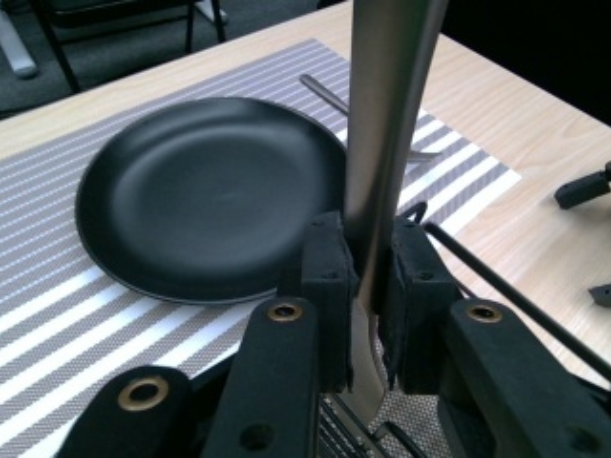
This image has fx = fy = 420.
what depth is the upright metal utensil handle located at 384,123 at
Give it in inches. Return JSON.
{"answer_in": 3}
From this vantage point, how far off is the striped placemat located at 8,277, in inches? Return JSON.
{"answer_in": 12}
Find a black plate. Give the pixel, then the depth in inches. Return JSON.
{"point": [209, 195], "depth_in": 13}
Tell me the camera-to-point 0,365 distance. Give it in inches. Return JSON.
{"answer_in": 10}
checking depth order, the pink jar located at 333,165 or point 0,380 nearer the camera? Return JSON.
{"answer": null}
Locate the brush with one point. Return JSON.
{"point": null}
